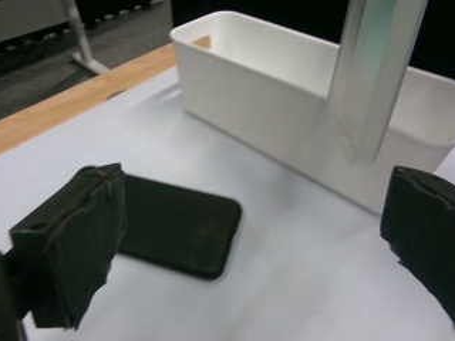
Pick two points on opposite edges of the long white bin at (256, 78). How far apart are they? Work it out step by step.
Physical size ≈ 13.0 cm
Edge pixels: (294, 168), (333, 44)
Apparent size = √((333 - 294)² + (168 - 44)²) = 130 px
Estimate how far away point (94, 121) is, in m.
0.37
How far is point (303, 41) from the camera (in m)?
0.32
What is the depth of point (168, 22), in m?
2.18
